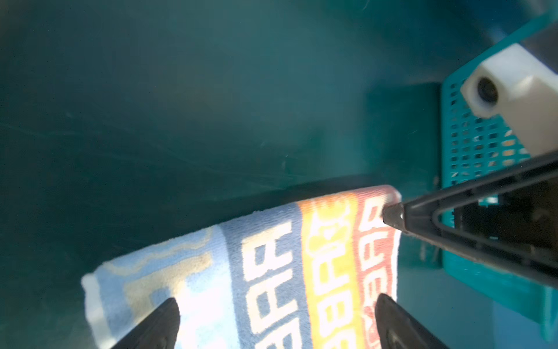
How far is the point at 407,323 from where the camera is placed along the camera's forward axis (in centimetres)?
7.0

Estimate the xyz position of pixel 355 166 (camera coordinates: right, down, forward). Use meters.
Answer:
(0.082, -0.013, 0.201)

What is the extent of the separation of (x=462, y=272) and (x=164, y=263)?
1.188ft

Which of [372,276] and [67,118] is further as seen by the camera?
[372,276]

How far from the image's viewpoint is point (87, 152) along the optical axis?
10.2 centimetres

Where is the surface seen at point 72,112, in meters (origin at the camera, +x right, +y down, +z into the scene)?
(-0.103, -0.032, 0.098)

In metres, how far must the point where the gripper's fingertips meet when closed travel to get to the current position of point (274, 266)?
0.052

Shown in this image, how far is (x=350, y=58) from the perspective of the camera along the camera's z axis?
19.3 cm

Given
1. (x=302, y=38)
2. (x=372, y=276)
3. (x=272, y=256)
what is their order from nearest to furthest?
(x=272, y=256) → (x=302, y=38) → (x=372, y=276)

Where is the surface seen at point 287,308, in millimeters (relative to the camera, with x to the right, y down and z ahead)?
(9, 93, 153)

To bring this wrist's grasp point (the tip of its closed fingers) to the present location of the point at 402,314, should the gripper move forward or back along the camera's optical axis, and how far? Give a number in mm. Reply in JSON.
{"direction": "back", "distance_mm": 19}

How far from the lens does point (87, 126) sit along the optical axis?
0.101 meters

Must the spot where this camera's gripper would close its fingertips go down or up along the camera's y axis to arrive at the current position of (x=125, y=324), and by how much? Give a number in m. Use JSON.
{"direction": "down", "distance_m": 0.023}

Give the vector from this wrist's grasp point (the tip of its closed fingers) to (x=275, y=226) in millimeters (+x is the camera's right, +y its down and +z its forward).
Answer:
(0, -19, 48)

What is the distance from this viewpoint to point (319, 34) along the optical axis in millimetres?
173

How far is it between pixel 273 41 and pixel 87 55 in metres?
0.116

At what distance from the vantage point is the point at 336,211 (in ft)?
0.544

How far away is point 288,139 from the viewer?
161 millimetres

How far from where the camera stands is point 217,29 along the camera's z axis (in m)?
0.131

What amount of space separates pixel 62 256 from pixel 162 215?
4.7cm

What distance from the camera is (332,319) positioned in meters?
0.176

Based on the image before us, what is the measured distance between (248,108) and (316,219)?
96 millimetres

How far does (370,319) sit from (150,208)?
0.224 meters

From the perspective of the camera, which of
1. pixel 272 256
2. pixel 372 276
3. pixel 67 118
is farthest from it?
pixel 372 276

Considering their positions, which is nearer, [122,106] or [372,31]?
[122,106]

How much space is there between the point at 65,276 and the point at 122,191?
0.152ft
